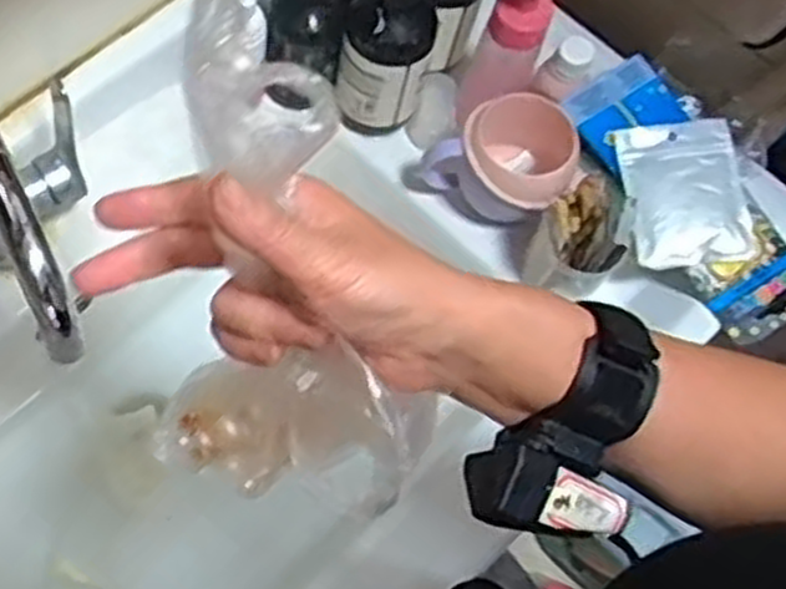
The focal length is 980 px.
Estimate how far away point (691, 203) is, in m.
0.76
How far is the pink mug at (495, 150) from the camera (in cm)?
80.6
